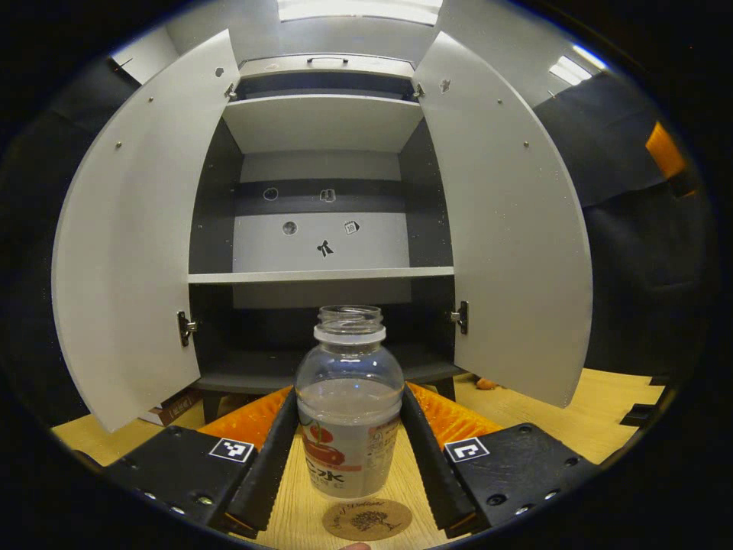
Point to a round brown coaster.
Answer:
[367,519]

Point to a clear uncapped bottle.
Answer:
(350, 405)

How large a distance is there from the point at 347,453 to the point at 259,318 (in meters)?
0.525

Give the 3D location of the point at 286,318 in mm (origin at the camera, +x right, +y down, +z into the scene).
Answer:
(-198, 124, 575)

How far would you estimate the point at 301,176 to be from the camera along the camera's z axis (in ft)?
2.054

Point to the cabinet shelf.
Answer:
(321, 275)

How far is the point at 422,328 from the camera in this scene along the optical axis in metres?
0.559

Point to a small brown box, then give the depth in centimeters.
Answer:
[172, 409], 29.6 centimeters

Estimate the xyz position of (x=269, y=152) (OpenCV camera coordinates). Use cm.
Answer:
(-28.5, -42.1, 60.5)

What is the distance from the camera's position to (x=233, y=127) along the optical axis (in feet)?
1.458

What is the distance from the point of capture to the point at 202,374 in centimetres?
31.8

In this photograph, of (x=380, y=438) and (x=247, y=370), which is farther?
(x=247, y=370)

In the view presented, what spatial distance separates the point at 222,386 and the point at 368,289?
1.383ft

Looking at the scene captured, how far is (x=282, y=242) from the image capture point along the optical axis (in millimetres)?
617

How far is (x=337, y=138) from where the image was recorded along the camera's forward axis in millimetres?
582

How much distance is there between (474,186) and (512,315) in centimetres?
22.3

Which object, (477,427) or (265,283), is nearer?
(477,427)

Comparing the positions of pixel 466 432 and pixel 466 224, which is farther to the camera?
pixel 466 224

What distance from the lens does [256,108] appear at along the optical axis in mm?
393

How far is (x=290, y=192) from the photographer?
620 mm

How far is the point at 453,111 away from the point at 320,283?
0.526 meters
